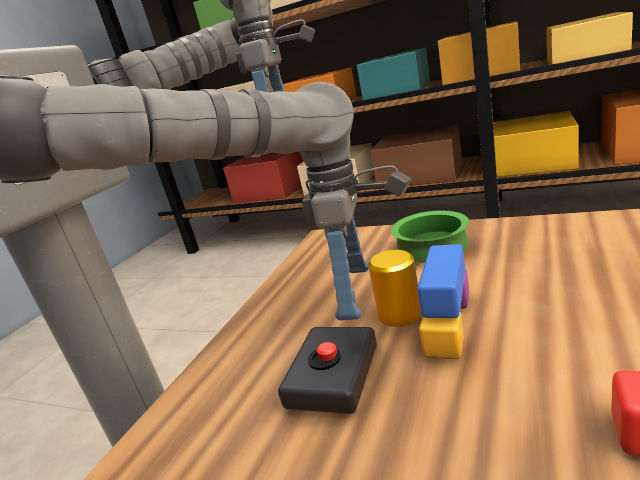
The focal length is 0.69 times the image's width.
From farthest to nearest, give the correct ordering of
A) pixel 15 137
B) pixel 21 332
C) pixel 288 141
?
pixel 21 332, pixel 288 141, pixel 15 137

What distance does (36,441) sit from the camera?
1841mm

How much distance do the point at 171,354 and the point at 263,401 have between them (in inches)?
70.98

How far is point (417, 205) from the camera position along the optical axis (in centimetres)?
341.4

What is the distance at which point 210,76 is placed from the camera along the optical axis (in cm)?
358.2

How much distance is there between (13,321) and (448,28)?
339.0 centimetres

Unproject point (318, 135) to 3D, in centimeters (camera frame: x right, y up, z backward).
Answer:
(-0.2, 12.8, -54.6)

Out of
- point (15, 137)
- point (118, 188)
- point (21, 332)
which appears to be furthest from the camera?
point (118, 188)

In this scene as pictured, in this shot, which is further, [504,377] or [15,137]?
[504,377]

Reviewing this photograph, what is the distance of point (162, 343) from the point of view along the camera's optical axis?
2.348 meters

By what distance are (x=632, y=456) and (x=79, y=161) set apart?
58.9 centimetres

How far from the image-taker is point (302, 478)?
470mm

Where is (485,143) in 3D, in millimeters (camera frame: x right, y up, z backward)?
(891, 519, -2395)

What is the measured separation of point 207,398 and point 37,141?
1.298 feet

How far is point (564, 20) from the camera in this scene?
2608 millimetres

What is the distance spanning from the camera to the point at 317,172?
1.910 feet

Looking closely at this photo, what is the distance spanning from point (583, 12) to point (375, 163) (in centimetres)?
145.0

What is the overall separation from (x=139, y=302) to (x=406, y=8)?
2.572 metres

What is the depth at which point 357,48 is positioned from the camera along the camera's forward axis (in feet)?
10.130

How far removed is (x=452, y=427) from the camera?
1.600 ft

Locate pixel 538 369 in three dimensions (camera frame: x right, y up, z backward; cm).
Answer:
(26.4, -15.7, -53.8)

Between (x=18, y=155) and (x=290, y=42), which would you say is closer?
(x=18, y=155)

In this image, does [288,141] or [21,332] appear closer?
[288,141]
